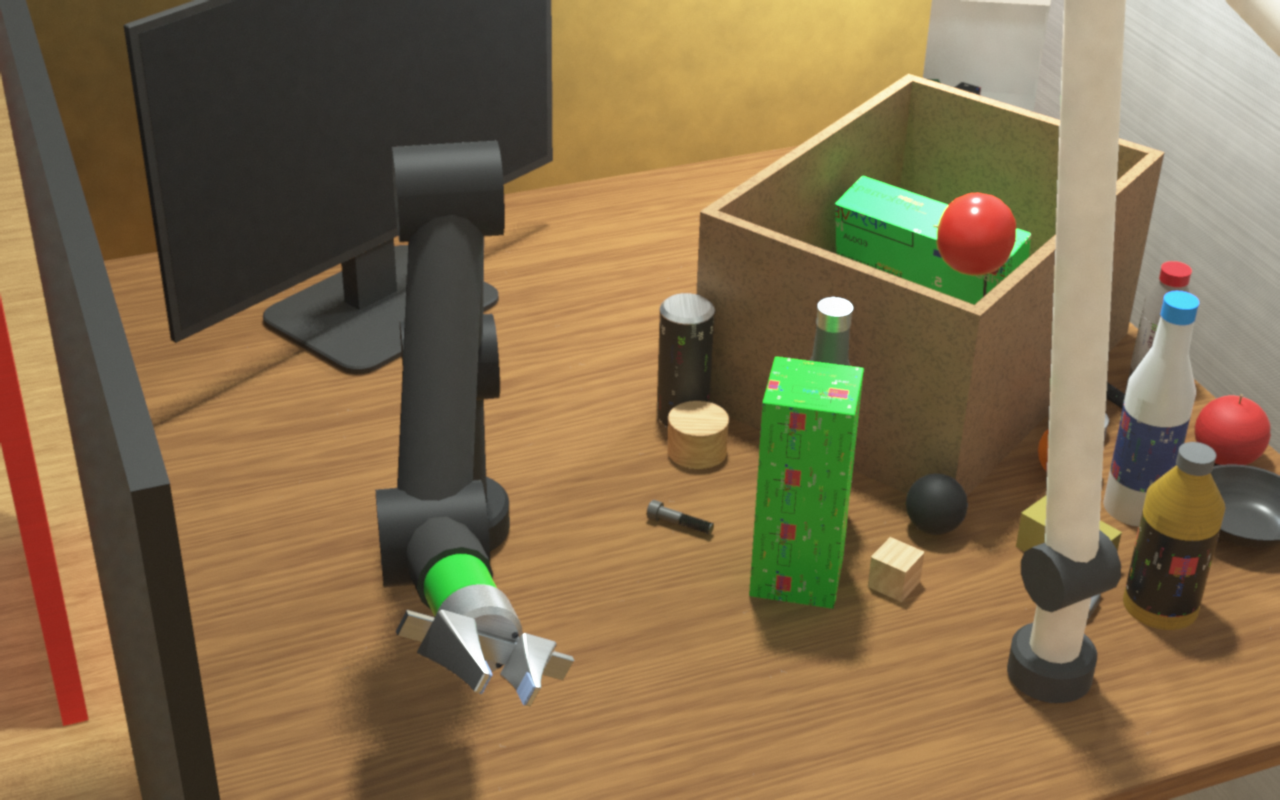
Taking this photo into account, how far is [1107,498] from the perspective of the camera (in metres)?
1.724

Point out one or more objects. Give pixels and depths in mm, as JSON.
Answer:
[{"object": "bowl", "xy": [1249, 505], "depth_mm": 1733}, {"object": "ball", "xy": [936, 504], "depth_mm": 1658}]

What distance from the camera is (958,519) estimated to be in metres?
1.667

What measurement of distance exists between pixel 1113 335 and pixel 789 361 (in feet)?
1.813

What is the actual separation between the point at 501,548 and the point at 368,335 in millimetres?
376

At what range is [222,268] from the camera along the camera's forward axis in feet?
5.864

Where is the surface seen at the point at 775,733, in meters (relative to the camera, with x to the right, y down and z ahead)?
(0.110, 0.271, 1.479)

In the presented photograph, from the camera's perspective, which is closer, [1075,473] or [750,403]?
[1075,473]

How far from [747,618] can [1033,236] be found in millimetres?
638

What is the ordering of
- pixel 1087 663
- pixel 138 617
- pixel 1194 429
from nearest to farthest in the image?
1. pixel 138 617
2. pixel 1087 663
3. pixel 1194 429

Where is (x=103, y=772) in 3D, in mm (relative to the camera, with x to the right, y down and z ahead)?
(-749, 520, 2545)

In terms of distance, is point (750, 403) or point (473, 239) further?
point (750, 403)

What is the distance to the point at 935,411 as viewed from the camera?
5.500 feet

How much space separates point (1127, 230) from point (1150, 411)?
0.935 ft

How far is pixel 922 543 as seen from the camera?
1683 millimetres

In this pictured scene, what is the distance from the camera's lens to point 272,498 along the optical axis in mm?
1718

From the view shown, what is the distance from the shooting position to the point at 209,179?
1730 millimetres

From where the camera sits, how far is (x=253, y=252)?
181.0 cm
